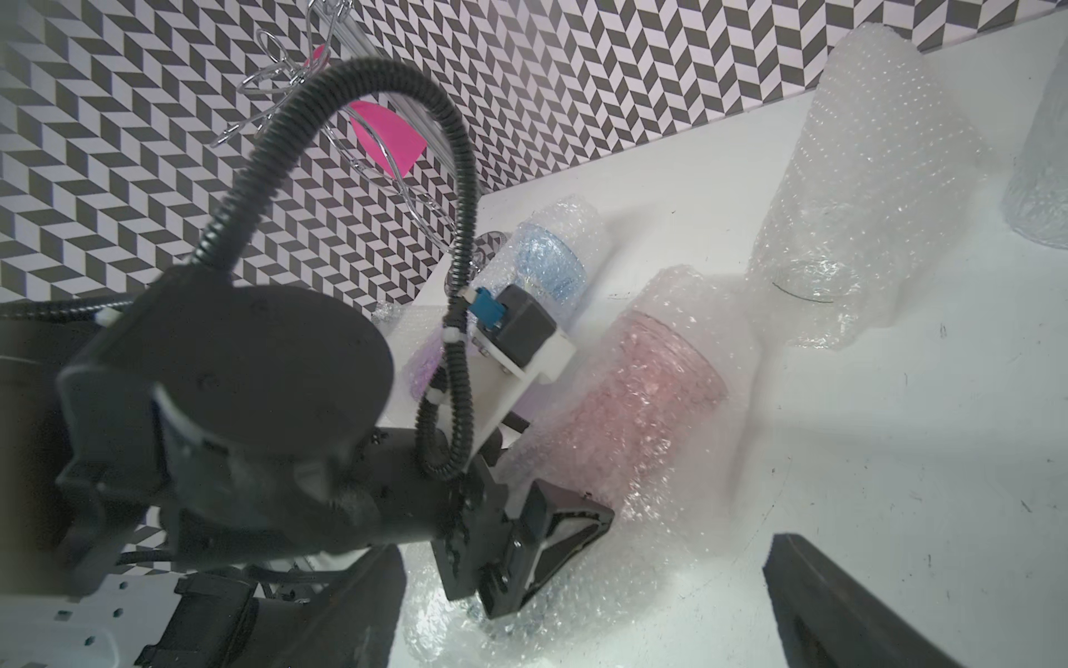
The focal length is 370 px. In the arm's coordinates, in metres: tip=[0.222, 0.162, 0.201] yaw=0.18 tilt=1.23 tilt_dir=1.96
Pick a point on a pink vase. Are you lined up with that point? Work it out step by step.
Pink vase: pixel (653, 398)
Spot straight below the gripper: (714, 631)
Offset right in the picture: about 0.006 m (measured parallel to the ground, though from here the point appears left of the landing spot)
Offset up in the picture: about 0.107 m
Picture right, in the arm's axes = (cos(yaw), sin(yaw)) = (cos(0.18), sin(0.18)) = (0.984, 0.179)
Picture up, in the arm's axes = (-sin(yaw), cos(yaw)) = (-0.179, 0.984)
Move = offset right * picture right + offset up * picture up = 0.006 * (0.984, 0.179) + 0.107 * (-0.179, 0.984) = (-0.013, 0.106) m
Target = tip + move = (0.222, 0.162) + (-0.013, 0.106) = (0.209, 0.268) m
Distance to move = sqrt((-0.013)^2 + 0.106^2) = 0.107 m
Lined up (within 0.02 m)? 0.107 >= 0.02, so no
